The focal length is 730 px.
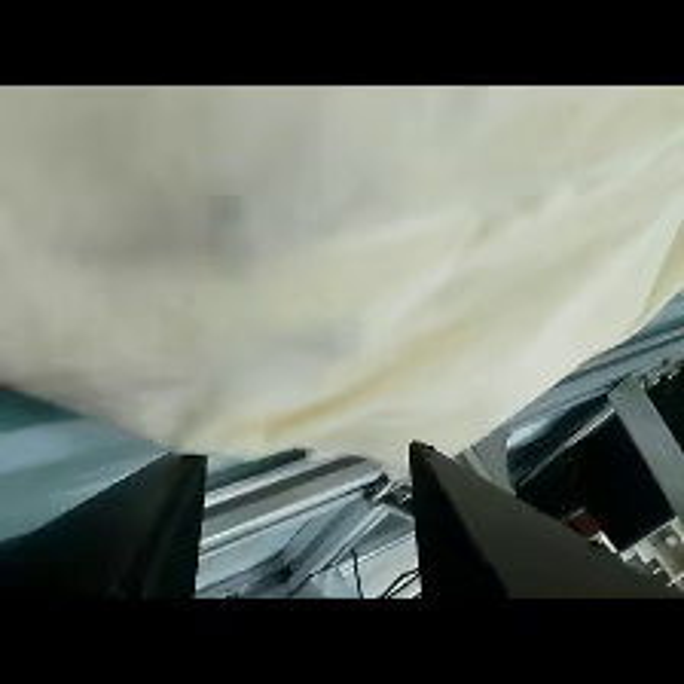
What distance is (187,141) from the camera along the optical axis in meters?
0.105

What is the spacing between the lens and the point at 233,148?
110mm

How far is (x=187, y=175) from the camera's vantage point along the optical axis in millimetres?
110

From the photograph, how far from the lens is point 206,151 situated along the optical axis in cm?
10.8

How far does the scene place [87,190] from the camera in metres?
0.102

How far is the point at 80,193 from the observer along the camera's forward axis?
10.2cm

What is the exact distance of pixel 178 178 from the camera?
0.358ft

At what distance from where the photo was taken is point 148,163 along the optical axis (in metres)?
0.104
